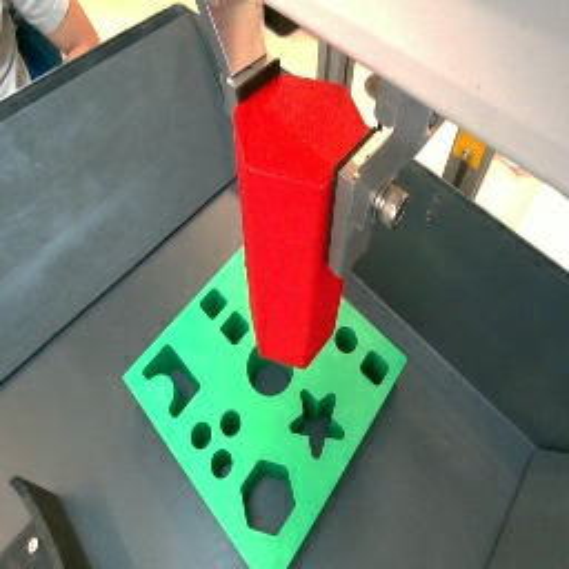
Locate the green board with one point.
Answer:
(178, 378)

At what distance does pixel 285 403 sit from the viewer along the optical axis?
0.369 m

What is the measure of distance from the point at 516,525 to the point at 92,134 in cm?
61.7

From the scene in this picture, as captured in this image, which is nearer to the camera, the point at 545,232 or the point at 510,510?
the point at 510,510

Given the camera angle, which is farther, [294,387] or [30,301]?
[30,301]

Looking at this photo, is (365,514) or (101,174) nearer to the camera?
(365,514)

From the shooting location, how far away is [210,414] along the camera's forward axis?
0.364 metres

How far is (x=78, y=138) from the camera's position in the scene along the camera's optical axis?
470 millimetres

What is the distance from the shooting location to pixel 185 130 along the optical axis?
0.545m

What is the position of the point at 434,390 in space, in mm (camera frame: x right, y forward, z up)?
(193, 425, -98)

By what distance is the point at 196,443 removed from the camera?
1.212ft

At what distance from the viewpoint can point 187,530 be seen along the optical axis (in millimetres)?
362

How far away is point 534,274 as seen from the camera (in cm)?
32.4

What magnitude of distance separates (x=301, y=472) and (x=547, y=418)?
0.877 feet

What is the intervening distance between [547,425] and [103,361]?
524mm

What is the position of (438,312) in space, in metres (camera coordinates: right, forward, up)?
(0.195, 0.419, -0.025)

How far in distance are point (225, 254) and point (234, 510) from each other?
10.97 inches

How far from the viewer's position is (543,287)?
12.67 inches
